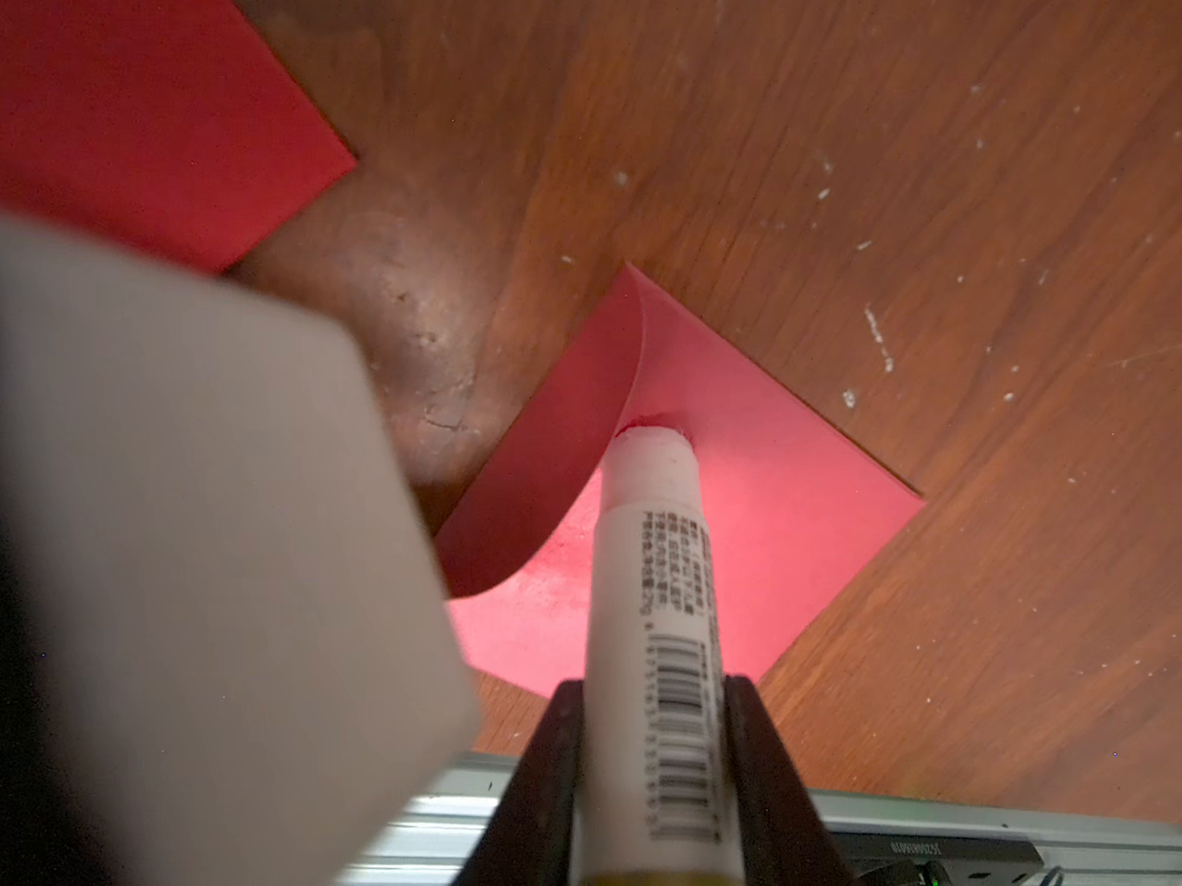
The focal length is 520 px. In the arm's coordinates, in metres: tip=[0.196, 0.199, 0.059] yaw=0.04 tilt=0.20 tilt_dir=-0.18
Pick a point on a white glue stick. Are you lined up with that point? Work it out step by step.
White glue stick: pixel (658, 801)
Going straight down, the gripper lands at: (628, 520)
Error right in the picture ≈ -0.005 m, after correcting for the viewing angle (in raw pixels, the point is right of the landing spot)
Error up in the picture ≈ 0.018 m, after correcting for the viewing angle (in raw pixels, the point is below the landing spot)
Picture right, in the arm's axes = (cos(yaw), sin(yaw)) = (cos(0.04), sin(0.04)) = (0.999, 0.040)
Picture up, in the arm's axes = (-sin(yaw), cos(yaw)) = (-0.040, 0.999)
Move = error right × picture right + error up × picture up = -0.005 × (0.999, 0.040) + 0.018 × (-0.040, 0.999) = (-0.006, 0.018) m
Target = tip + move = (0.196, 0.199) + (-0.006, 0.018) = (0.190, 0.217) m
Length of the move = √((-0.006)² + 0.018²) = 0.019 m
Lined up (within 0.02 m)? 0.019 < 0.02, so yes
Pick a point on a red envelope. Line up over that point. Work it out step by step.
Red envelope: pixel (135, 124)
Going straight down, the gripper lands at: (628, 520)
Error right in the picture ≈ -0.078 m
Error up in the picture ≈ 0.088 m
Picture right, in the arm's axes = (cos(yaw), sin(yaw)) = (cos(0.04), sin(0.04)) = (0.999, 0.040)
Picture up, in the arm's axes = (-sin(yaw), cos(yaw)) = (-0.040, 0.999)
Move = error right × picture right + error up × picture up = -0.078 × (0.999, 0.040) + 0.088 × (-0.040, 0.999) = (-0.081, 0.085) m
Target = tip + move = (0.196, 0.199) + (-0.081, 0.085) = (0.115, 0.284) m
Length of the move = √((-0.081)² + 0.085²) = 0.117 m
Lined up before moving (within 0.02 m)? 0.117 ≥ 0.02, so no
